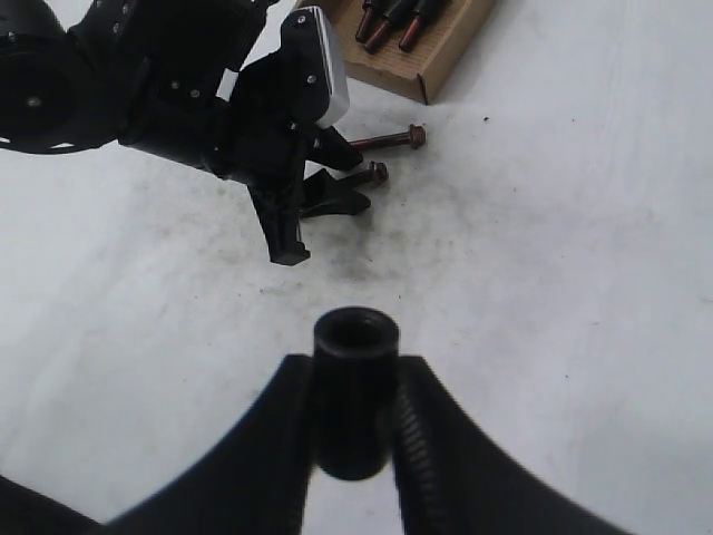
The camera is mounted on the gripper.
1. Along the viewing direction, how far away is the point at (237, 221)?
483 millimeters
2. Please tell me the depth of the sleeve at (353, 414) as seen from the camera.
108 millimeters
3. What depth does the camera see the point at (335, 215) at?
452 millimeters
